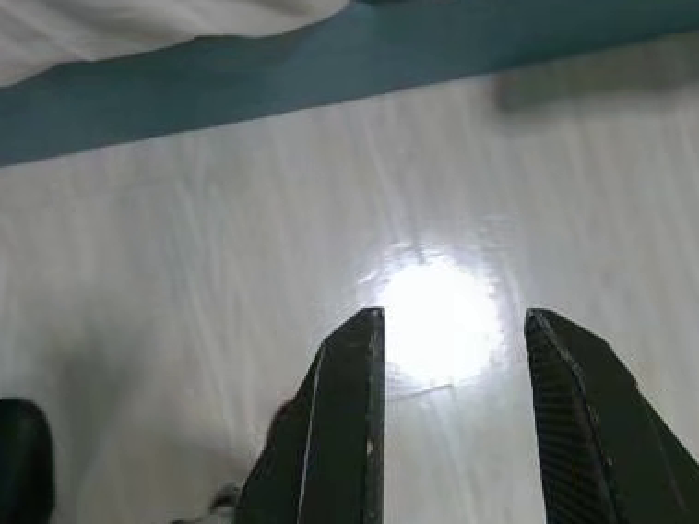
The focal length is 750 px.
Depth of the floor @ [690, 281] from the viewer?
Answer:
Roughly 26 inches from the viewpoint.
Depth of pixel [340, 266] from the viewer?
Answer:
Roughly 26 inches from the viewpoint.
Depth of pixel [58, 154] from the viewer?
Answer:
Roughly 26 inches from the viewpoint.
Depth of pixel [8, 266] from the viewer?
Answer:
Roughly 25 inches from the viewpoint.
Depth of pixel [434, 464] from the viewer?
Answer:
Roughly 25 inches from the viewpoint.
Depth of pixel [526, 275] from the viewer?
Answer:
Roughly 26 inches from the viewpoint.
